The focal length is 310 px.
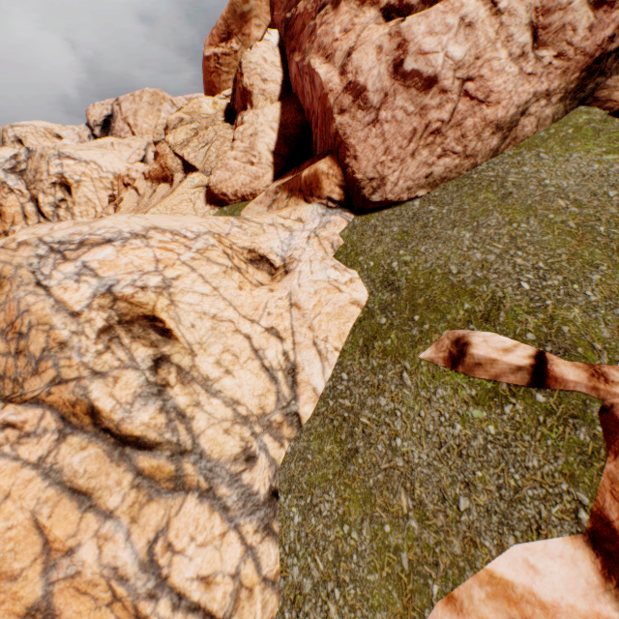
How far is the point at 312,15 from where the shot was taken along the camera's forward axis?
6508mm

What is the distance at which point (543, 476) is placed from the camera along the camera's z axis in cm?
242

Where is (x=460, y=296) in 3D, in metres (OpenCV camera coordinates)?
(1.66, -0.14, 3.40)

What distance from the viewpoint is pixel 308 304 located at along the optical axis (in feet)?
13.0

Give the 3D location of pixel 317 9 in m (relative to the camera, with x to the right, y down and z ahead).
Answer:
(0.17, -6.18, 6.37)

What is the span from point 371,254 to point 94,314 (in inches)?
134

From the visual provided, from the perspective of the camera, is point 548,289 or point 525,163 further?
point 525,163

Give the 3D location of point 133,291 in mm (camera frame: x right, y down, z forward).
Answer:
(-1741, -178, 3070)

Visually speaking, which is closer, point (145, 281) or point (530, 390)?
point (530, 390)

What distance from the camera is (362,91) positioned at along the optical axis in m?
4.79

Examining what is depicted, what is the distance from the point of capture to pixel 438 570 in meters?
2.42

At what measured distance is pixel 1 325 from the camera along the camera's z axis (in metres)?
2.77

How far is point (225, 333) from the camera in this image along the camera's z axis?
3.43m

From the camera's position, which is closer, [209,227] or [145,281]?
[145,281]

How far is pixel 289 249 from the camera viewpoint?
4.64m

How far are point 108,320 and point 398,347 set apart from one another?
2917 millimetres

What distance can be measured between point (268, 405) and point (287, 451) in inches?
21.0

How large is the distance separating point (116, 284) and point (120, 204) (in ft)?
22.6

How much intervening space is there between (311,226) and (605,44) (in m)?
4.59

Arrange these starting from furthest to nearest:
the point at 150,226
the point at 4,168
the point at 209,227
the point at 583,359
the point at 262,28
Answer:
1. the point at 4,168
2. the point at 262,28
3. the point at 209,227
4. the point at 150,226
5. the point at 583,359

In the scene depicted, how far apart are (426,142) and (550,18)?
2.13 meters

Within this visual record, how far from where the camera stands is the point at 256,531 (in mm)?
2807

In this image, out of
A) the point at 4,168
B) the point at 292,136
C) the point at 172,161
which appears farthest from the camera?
the point at 4,168
